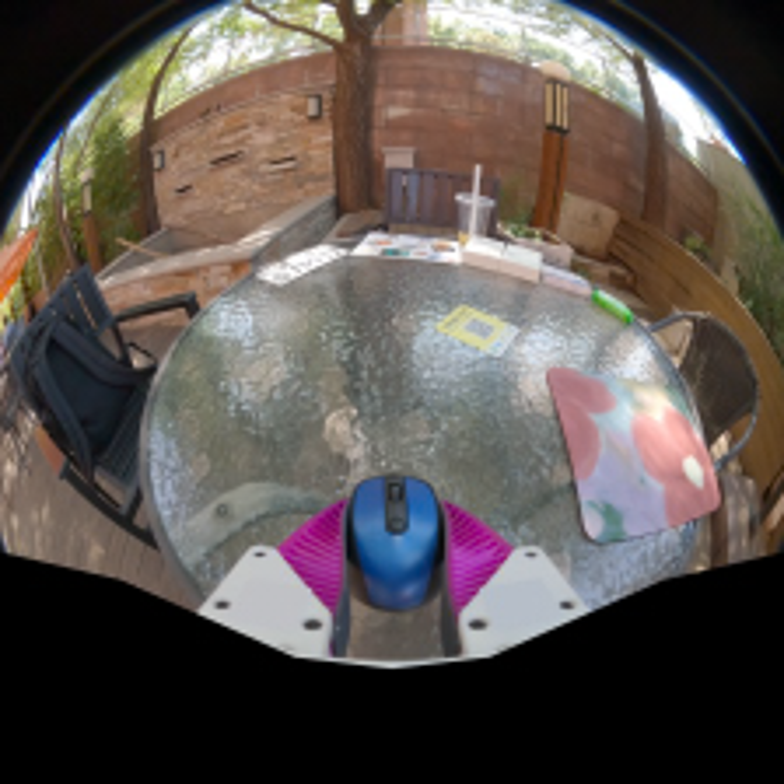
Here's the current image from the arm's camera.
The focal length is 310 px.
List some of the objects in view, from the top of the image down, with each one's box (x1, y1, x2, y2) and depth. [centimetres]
clear cup with straw: [455, 164, 494, 245], 54.5 cm
black patio chair: [385, 168, 500, 238], 108.9 cm
white box: [462, 238, 504, 273], 50.2 cm
white box: [500, 245, 542, 284], 48.7 cm
green marker: [592, 287, 634, 322], 43.1 cm
yellow sticky note pad: [438, 304, 518, 357], 36.4 cm

